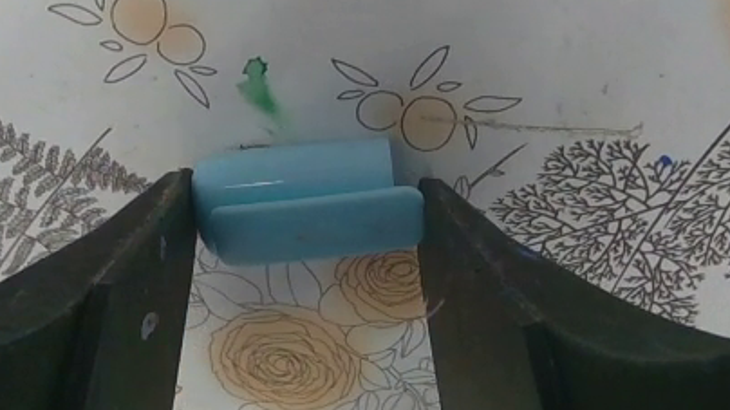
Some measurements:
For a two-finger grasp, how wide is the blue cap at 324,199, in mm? Around 22 mm
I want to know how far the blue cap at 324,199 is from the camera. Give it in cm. Around 13.2 cm
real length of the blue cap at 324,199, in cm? Around 4.3 cm
